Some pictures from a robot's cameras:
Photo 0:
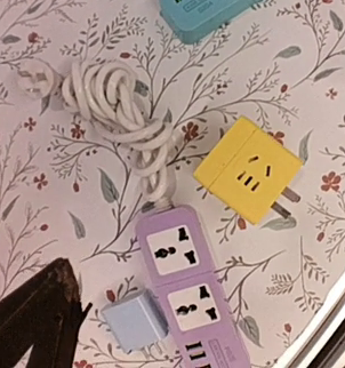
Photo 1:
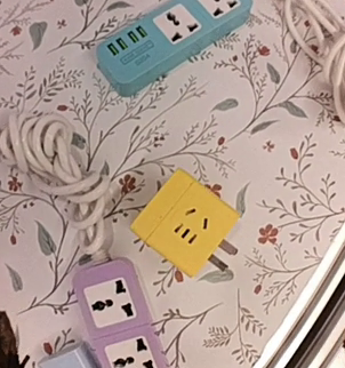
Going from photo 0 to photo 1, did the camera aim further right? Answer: Yes.
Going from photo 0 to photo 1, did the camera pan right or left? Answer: Right.
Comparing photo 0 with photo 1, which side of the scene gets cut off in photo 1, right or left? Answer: Left.
